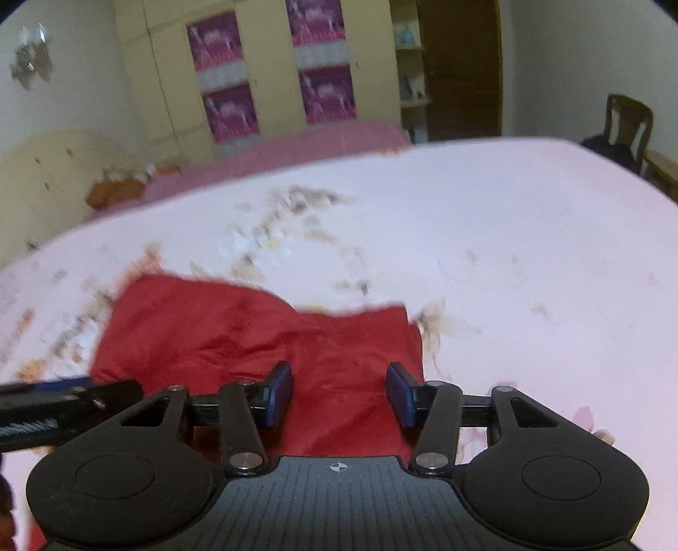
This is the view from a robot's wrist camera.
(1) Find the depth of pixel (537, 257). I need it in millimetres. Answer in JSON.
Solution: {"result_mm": 300}
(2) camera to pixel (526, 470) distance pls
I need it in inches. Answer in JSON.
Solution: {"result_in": 1.9}
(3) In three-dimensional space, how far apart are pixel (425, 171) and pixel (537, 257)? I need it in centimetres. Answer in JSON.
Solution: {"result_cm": 27.4}
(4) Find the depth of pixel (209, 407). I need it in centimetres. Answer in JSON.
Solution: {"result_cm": 8.7}
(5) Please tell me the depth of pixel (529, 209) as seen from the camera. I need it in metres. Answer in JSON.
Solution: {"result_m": 0.375}
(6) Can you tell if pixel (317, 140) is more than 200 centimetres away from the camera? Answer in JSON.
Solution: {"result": false}
